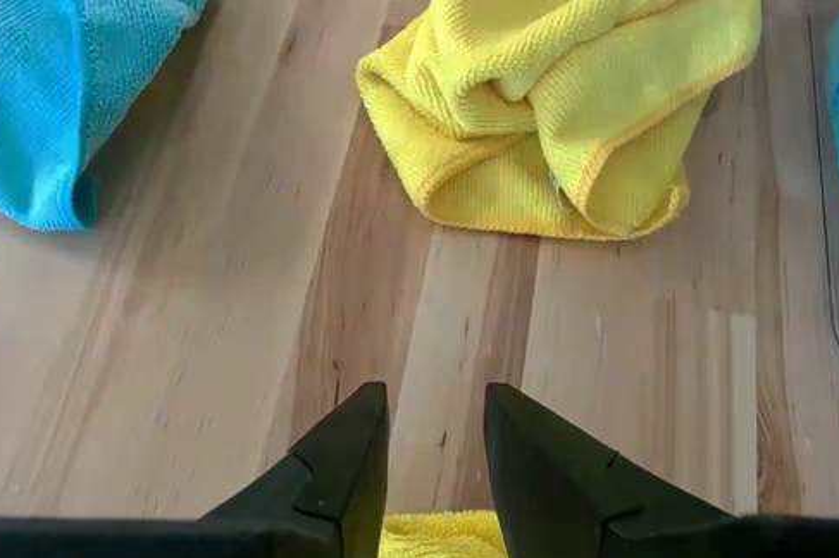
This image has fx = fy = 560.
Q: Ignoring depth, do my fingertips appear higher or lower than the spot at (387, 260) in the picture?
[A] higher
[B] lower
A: B
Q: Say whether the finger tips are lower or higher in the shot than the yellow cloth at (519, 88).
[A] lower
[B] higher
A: A
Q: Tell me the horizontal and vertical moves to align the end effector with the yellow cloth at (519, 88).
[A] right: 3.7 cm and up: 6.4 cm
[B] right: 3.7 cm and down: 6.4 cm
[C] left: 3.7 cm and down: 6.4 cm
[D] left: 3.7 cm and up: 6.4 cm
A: A
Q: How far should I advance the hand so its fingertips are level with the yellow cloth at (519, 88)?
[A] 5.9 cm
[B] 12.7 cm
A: B
